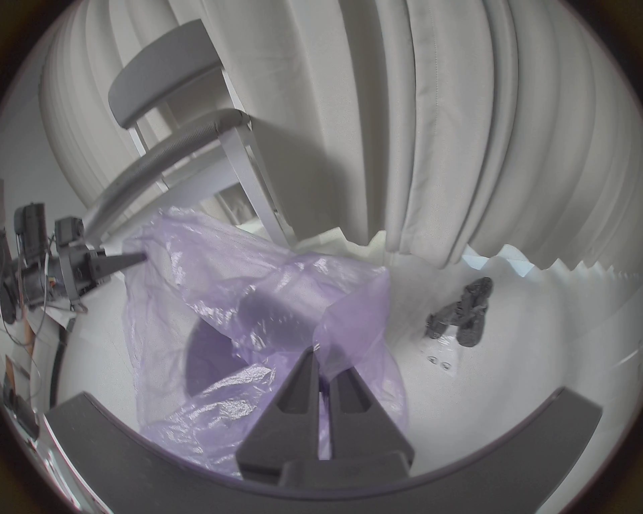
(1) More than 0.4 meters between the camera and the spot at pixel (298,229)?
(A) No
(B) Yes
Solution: (B) Yes
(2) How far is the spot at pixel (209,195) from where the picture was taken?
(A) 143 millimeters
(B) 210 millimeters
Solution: (B) 210 millimeters
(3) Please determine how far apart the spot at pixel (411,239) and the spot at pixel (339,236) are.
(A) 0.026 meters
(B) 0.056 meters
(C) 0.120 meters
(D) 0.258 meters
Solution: (D) 0.258 meters
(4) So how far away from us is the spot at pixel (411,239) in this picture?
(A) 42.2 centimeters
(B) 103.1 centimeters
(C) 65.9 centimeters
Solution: (A) 42.2 centimeters
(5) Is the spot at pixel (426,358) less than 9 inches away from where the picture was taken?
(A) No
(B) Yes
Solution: (A) No
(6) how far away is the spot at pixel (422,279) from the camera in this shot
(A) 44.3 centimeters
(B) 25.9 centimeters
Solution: (A) 44.3 centimeters
